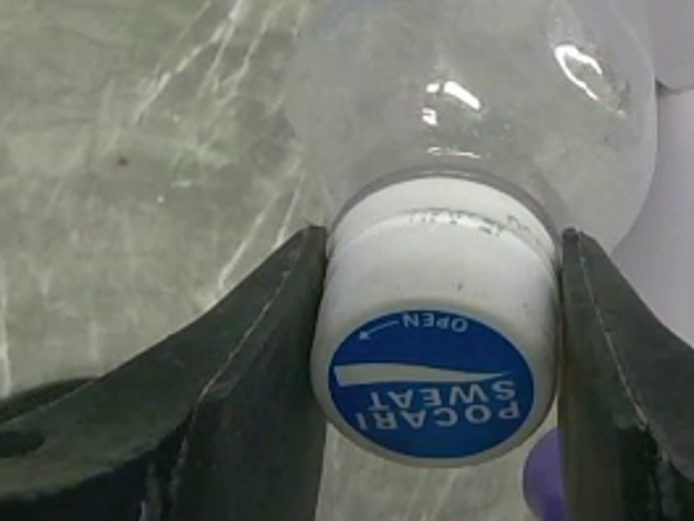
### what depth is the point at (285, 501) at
approx. 11.6 centimetres

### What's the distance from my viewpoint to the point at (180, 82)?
approx. 31.0 centimetres

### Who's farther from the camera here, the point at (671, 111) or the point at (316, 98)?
the point at (671, 111)

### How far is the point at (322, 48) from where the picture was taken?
approx. 17.9 centimetres

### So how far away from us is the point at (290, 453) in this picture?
approx. 11.8 centimetres

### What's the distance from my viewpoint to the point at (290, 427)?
approx. 11.7 centimetres

